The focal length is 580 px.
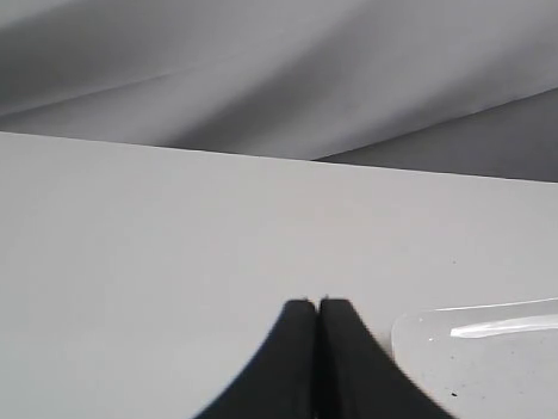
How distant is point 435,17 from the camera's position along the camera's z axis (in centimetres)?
76.2

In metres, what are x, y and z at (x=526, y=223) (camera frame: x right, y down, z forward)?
(0.240, 0.014, 0.560)

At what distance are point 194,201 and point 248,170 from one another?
91 millimetres

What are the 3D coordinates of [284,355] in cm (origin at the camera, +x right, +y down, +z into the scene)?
(0.1, 2.3, 9.1)

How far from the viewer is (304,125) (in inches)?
33.72

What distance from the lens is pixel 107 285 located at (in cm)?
45.4

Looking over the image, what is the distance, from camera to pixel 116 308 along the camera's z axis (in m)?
0.430

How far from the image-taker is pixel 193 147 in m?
0.882

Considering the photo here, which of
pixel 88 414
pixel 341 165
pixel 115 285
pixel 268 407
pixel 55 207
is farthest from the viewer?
pixel 341 165

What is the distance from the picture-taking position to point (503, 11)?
2.448 feet

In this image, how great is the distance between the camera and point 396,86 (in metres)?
0.814

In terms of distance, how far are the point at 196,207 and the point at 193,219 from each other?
2.4 cm

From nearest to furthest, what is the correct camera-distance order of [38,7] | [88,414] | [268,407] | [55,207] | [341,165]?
[268,407], [88,414], [55,207], [341,165], [38,7]

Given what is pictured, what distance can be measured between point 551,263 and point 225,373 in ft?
0.989

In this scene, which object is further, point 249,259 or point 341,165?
point 341,165

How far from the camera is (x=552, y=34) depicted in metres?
0.750

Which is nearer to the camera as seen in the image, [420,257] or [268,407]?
[268,407]

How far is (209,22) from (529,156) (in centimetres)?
48.9

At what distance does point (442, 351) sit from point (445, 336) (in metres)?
0.018

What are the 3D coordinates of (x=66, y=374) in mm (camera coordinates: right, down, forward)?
(-131, 101, 373)

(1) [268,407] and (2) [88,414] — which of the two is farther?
(2) [88,414]

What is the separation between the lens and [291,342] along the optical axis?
0.096 meters

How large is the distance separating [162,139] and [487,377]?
0.630 metres
